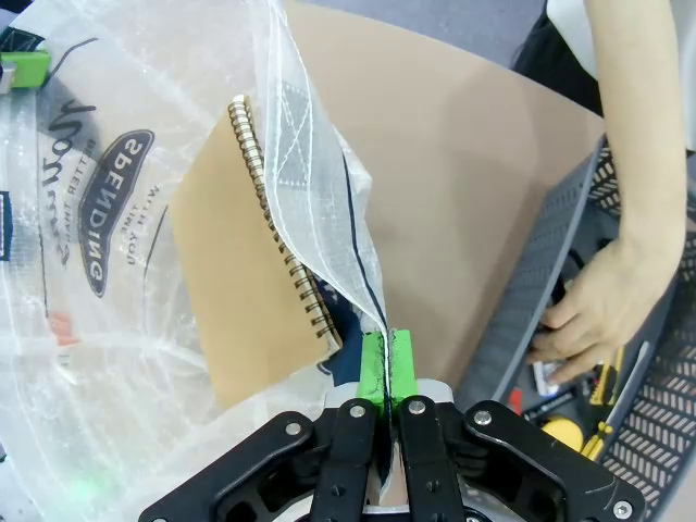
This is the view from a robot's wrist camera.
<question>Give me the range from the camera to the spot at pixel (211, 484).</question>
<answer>The camera is separated from the spot at pixel (211, 484) by 3.1 in.</answer>
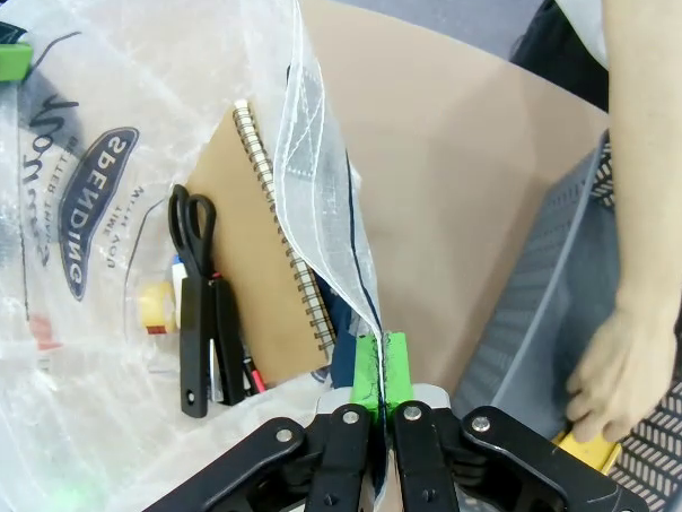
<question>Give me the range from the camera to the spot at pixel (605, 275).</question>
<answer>The camera is separated from the spot at pixel (605, 275) by 13.8 in.</answer>
